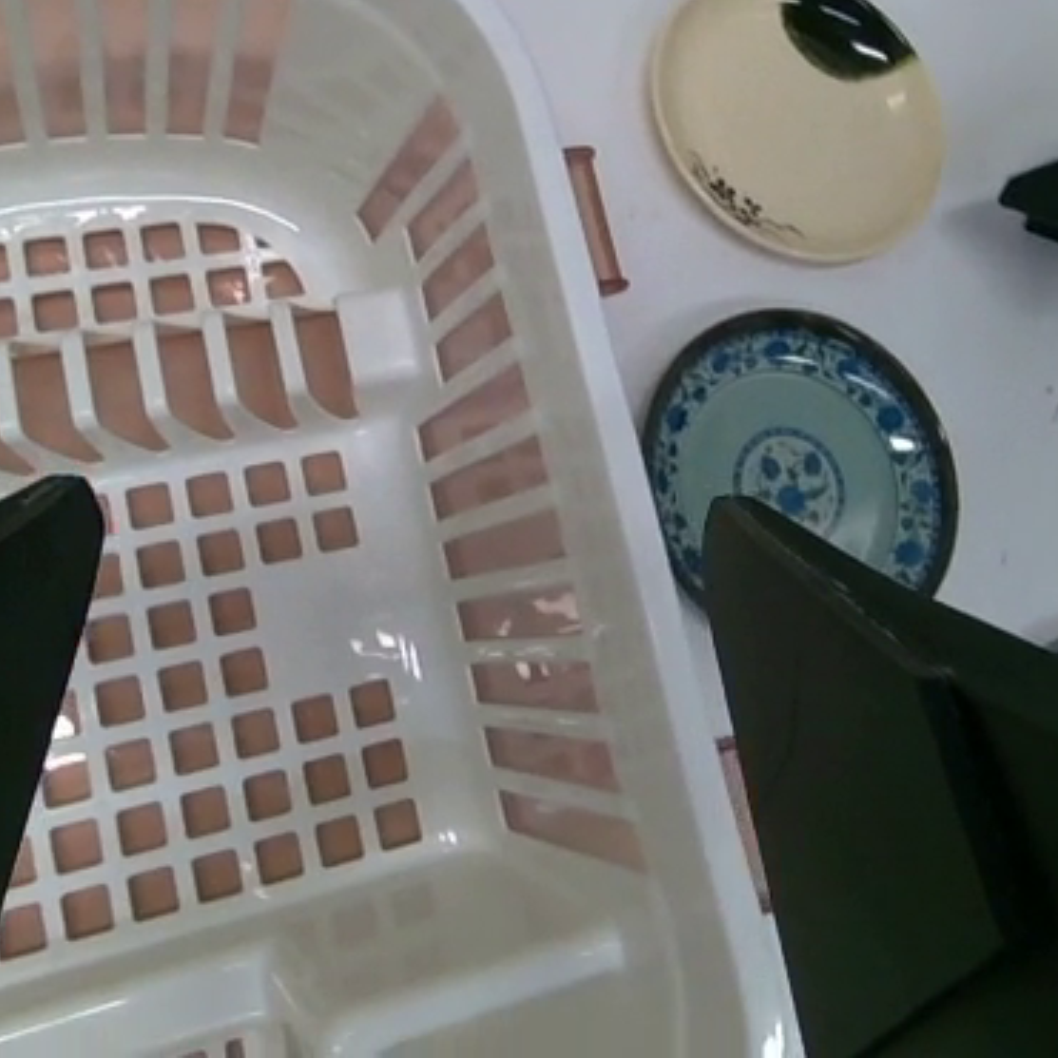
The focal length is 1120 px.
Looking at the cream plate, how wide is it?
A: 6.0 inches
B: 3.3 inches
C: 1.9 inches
A
